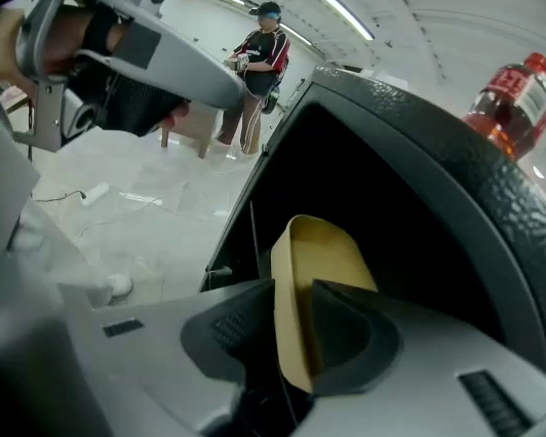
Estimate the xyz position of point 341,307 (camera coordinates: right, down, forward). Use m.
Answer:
(0.034, 0.047, 0.071)

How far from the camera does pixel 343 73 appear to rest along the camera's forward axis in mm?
83

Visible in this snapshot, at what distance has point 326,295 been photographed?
0.085m

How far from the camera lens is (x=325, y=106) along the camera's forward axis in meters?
0.104

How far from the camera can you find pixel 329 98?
0.099 metres

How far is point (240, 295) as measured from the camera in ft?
0.258

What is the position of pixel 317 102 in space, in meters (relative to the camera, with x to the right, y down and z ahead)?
(0.038, -0.105, 0.113)

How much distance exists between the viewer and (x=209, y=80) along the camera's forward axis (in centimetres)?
5.9

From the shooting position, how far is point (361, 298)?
6.8 cm

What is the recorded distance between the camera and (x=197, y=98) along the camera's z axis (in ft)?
0.213

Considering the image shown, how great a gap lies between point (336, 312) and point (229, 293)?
59 millimetres

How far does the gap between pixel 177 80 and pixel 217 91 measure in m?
0.021
